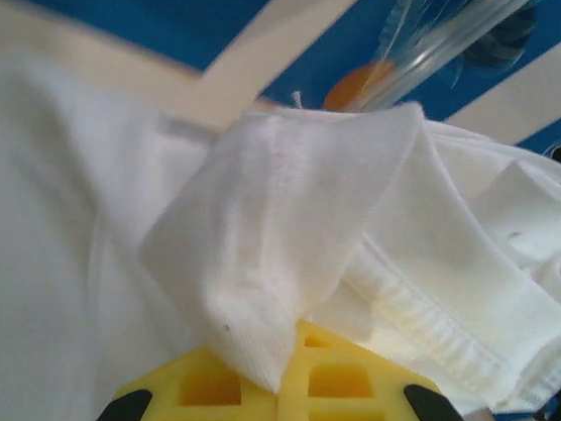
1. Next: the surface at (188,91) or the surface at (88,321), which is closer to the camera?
the surface at (88,321)
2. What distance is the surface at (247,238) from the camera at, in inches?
~3.0 in
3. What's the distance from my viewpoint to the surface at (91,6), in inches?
~16.3 in
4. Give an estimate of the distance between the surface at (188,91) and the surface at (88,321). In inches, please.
~14.3 in
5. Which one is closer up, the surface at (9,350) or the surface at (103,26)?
the surface at (9,350)
